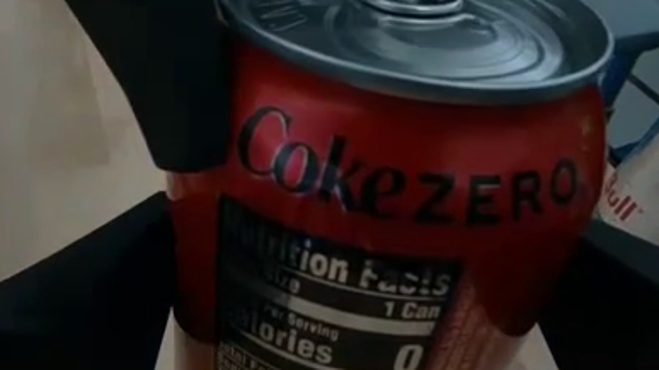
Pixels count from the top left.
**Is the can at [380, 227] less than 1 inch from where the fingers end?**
No.

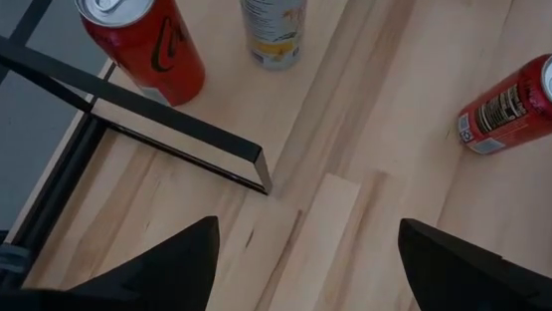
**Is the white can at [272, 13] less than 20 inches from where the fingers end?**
Yes.

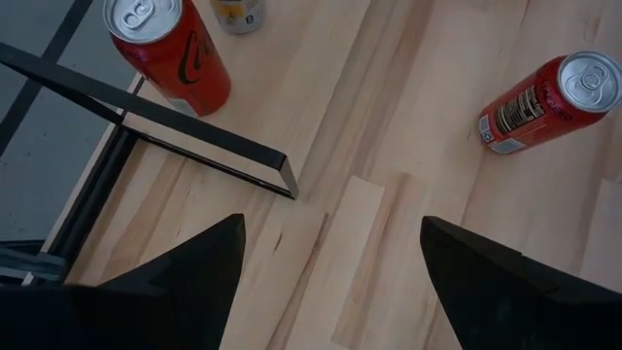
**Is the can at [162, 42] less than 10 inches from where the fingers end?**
Yes.

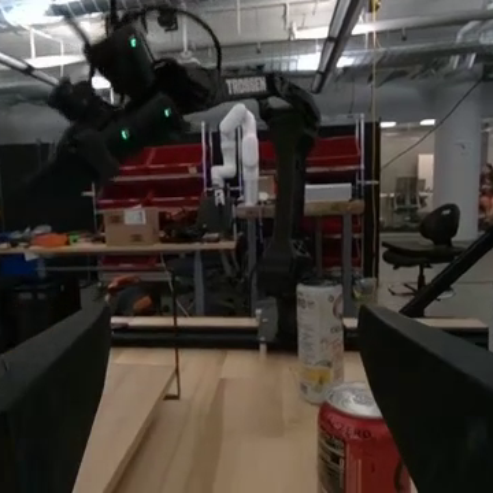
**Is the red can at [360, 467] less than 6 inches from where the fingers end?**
No.

